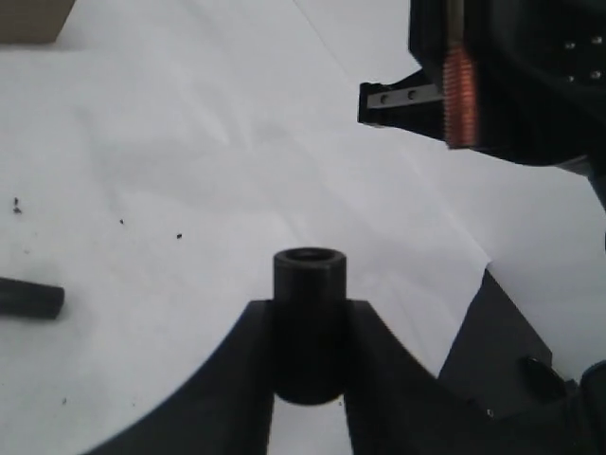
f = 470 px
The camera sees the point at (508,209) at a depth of 66.1cm.
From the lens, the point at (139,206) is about 32.3cm away.
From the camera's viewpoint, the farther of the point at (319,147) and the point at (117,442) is the point at (319,147).
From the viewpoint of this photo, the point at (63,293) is 25.2cm away.
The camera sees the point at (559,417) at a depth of 36.6cm.
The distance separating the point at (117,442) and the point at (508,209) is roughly 67.6cm.
